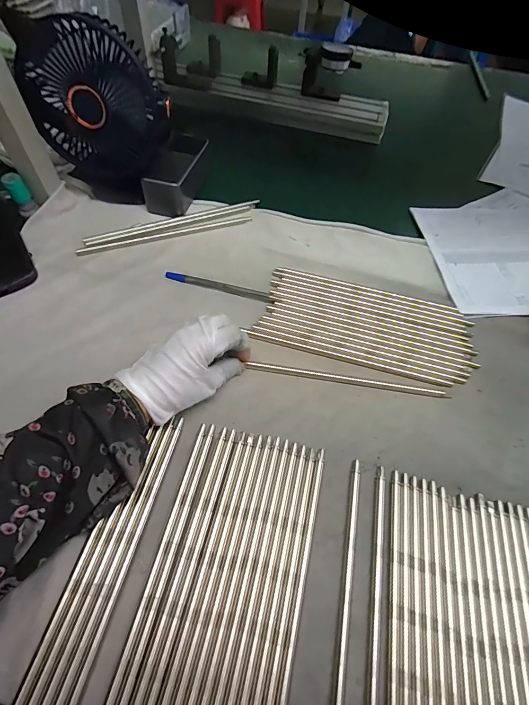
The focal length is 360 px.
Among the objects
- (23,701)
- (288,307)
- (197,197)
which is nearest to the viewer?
(23,701)

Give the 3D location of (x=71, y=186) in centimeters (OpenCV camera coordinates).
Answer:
(-26.8, -23.0, 49.3)

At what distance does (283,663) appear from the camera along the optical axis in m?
0.234

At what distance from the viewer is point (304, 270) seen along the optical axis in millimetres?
445

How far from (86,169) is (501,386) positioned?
55.4 cm

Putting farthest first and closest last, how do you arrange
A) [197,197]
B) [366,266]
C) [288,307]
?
[197,197] → [366,266] → [288,307]

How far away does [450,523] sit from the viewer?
28.6cm

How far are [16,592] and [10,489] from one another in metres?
0.088

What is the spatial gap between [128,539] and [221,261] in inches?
12.24

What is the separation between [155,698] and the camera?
223 millimetres

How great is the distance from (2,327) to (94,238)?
5.99 inches

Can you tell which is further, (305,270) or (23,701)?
(305,270)

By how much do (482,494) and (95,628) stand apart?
31.4cm

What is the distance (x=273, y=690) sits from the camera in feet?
0.745

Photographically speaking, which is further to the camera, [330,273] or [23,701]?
[330,273]

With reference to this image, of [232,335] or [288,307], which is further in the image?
[288,307]

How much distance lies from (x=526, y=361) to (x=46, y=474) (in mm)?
463

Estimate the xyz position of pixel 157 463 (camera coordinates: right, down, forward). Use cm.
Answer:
(-9.1, 9.4, 30.2)

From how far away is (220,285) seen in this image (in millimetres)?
418

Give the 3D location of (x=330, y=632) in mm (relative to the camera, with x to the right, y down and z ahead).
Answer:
(46, 196, 249)

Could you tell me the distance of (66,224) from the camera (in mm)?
465

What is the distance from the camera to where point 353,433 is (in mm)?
332

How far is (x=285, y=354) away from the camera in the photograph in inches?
14.64
